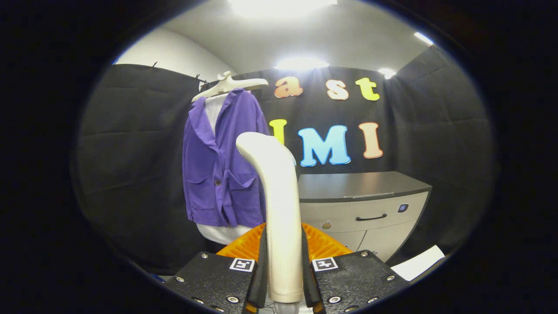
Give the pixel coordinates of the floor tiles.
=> Not in view
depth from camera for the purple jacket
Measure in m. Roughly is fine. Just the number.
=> 0.46
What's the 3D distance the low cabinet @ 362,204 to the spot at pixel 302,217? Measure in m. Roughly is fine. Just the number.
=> 0.20
